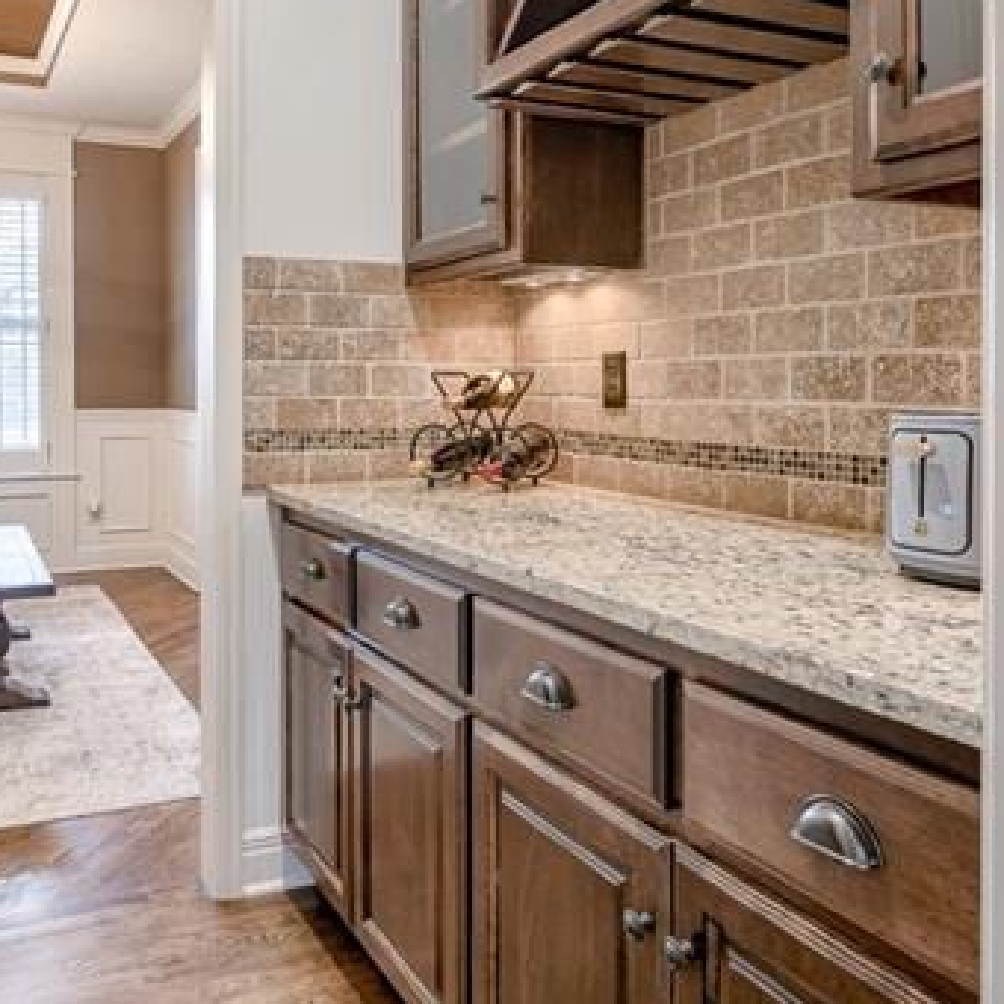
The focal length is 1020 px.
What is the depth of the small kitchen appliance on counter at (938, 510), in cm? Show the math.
Endpoints: (933, 411), (933, 582)
Real size ≈ 20.7 cm
Size in pixels = 582 − 411 = 171 px
Distance = focal length × real size / size in pixels = 1020 × 20.7 / 171 = 123.5 cm
